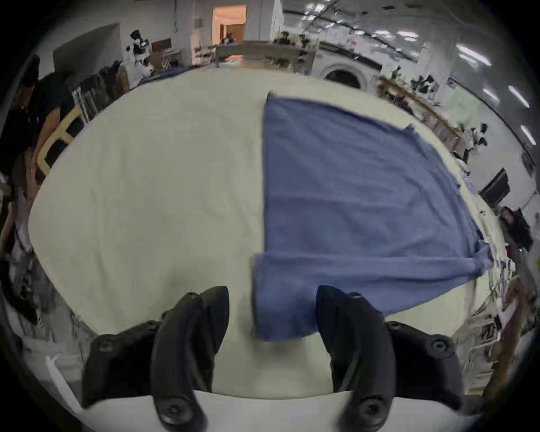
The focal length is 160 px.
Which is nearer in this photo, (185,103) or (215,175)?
(215,175)

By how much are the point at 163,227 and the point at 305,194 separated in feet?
0.54

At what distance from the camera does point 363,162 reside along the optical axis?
0.23 m

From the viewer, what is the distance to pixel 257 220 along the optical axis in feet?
0.54

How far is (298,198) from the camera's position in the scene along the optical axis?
0.18 meters

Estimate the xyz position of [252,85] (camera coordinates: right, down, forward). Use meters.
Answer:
(-0.057, -0.419, 0.398)

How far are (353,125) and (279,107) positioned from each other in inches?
6.44

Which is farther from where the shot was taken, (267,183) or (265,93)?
(265,93)

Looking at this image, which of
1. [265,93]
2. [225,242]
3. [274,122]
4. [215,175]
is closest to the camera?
[225,242]

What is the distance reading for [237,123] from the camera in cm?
24.7

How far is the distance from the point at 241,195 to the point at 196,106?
28.7 centimetres

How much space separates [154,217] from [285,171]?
166 millimetres

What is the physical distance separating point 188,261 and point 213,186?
87 mm

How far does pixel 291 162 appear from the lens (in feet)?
0.67

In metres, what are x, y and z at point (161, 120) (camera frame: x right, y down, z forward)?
(-0.232, -0.206, 0.251)

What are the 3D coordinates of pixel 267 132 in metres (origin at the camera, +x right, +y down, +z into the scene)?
(-0.004, -0.135, 0.235)

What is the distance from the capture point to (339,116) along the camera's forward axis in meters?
0.29

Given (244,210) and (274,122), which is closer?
(244,210)

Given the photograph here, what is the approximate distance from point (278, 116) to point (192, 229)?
243 mm

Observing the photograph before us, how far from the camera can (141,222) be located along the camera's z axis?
0.14m

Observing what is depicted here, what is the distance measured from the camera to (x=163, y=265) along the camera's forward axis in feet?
0.43

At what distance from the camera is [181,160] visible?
192 mm

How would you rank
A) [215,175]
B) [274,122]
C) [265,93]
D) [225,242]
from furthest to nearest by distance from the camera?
[265,93] → [274,122] → [215,175] → [225,242]
